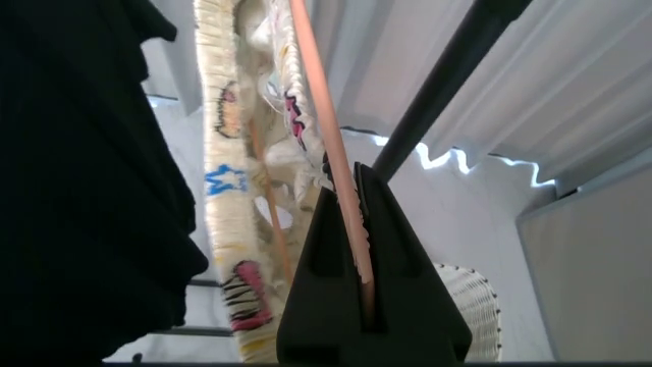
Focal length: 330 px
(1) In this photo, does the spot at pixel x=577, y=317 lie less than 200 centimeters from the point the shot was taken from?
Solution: yes
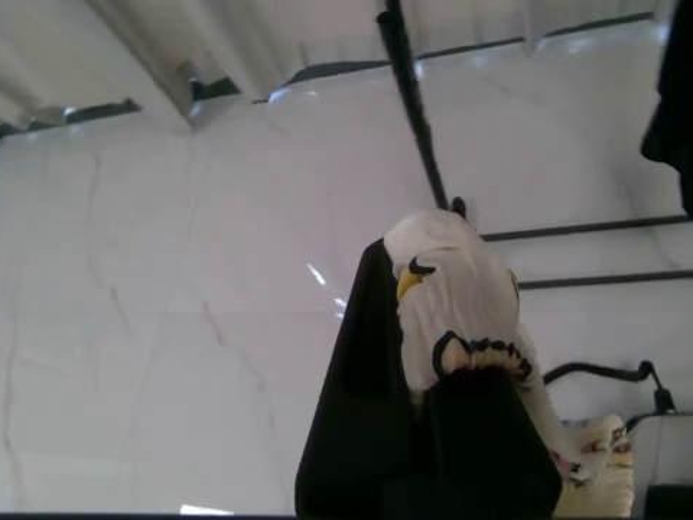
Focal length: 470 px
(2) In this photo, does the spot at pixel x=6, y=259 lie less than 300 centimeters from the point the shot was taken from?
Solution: yes
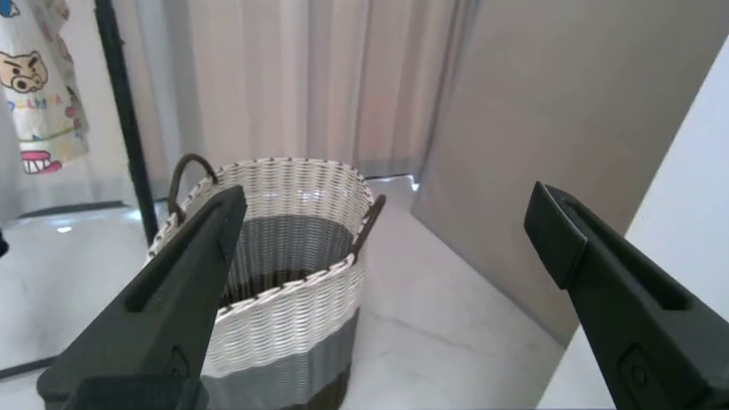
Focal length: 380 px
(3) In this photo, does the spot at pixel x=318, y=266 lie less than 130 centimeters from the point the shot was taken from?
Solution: yes
